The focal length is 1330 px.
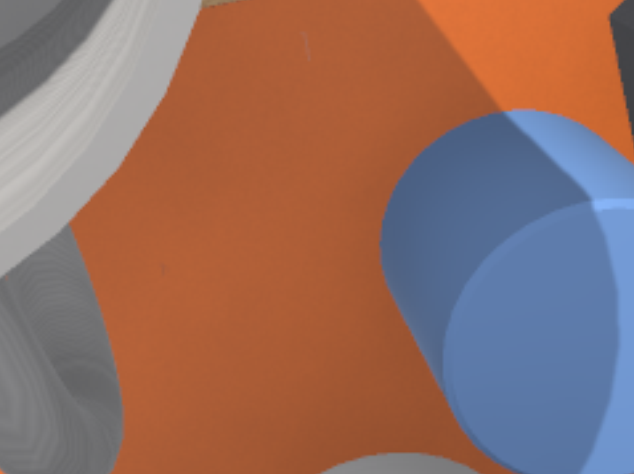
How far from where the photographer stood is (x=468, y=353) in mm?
163

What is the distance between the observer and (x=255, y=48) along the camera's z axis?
0.604 ft

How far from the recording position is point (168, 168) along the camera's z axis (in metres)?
0.188

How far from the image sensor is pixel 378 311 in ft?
0.664

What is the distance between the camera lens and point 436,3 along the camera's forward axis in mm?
186

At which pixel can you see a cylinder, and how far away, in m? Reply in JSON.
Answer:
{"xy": [563, 297], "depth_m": 0.162}

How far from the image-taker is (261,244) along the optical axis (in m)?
0.195

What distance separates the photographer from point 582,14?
7.48 inches
